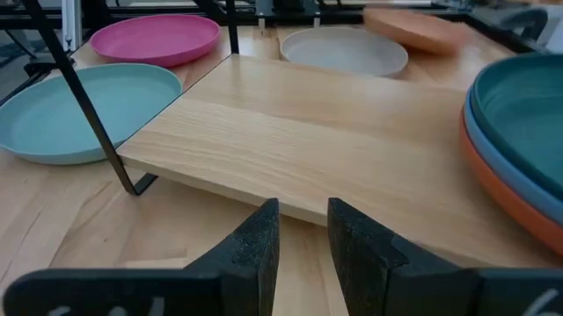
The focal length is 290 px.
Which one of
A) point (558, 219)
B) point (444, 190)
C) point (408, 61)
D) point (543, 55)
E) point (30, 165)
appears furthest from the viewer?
point (408, 61)

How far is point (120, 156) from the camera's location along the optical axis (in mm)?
202

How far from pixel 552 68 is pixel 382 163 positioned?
0.490ft

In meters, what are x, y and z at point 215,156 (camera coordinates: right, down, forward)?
(-0.044, -0.003, 0.198)

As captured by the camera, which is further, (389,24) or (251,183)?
(389,24)

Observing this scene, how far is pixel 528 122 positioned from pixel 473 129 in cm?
8.2

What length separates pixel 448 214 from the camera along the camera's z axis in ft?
0.536

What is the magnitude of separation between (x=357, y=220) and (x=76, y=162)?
259mm

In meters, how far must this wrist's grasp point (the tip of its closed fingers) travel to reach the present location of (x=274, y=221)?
0.027

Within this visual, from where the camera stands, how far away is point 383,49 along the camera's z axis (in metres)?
0.456

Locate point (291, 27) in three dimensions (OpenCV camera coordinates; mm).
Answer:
(23, -249, 534)

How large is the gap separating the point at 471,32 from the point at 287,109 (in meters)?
0.495

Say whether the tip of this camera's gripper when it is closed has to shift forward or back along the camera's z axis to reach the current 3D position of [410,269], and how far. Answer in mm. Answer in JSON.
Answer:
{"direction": "back", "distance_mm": 53}

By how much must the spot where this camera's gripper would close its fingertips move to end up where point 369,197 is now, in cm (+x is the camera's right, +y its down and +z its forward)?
(4.3, 0.4, 6.3)

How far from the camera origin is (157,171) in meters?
0.196

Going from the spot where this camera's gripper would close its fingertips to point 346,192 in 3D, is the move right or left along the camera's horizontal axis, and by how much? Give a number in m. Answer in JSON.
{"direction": "right", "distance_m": 0.030}

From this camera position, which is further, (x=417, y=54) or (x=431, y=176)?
(x=417, y=54)

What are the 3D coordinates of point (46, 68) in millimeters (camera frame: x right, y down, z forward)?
(-327, -128, 396)

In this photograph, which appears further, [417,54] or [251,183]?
[417,54]

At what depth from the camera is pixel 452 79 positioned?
0.389m

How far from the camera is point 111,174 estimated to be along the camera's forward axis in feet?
0.812

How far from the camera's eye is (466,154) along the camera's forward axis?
16.9 cm

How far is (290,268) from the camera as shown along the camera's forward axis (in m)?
0.187

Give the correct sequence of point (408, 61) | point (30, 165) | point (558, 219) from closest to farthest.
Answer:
point (558, 219) < point (30, 165) < point (408, 61)

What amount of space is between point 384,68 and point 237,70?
0.230 meters

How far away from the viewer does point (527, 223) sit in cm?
13.8

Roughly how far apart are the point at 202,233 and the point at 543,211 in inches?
7.59
